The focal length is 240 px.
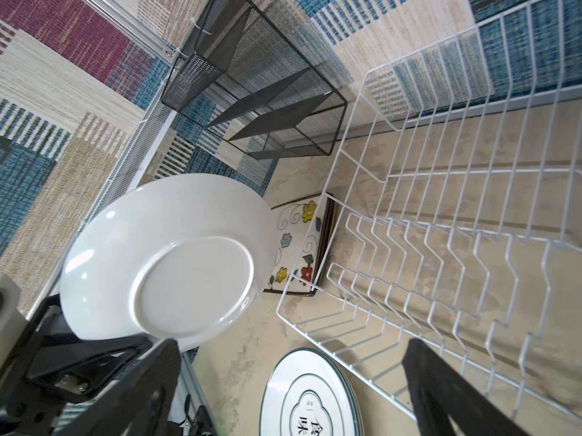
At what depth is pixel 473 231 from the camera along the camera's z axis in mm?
338

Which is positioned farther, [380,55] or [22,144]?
[22,144]

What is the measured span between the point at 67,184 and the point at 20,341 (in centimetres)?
55.5

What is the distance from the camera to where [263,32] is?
0.49 m

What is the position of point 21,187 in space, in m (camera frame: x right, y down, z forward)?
(-0.616, -0.065, 0.563)

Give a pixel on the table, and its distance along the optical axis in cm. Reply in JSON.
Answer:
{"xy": [238, 371], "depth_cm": 59.3}

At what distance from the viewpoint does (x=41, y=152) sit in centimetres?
57.5

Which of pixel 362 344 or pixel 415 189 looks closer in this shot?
pixel 362 344

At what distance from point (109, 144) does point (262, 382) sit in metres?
0.67

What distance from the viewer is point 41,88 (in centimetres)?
56.2

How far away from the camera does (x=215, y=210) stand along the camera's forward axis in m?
0.22

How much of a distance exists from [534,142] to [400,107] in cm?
23.9

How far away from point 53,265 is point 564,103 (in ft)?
3.37

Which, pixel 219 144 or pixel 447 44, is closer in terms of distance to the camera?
pixel 447 44

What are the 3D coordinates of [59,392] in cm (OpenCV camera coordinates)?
(-19.1, 13.5, 20.4)

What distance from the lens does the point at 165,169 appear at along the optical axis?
729mm

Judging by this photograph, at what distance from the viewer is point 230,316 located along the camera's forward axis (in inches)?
10.93

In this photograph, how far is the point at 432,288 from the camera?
0.36 metres
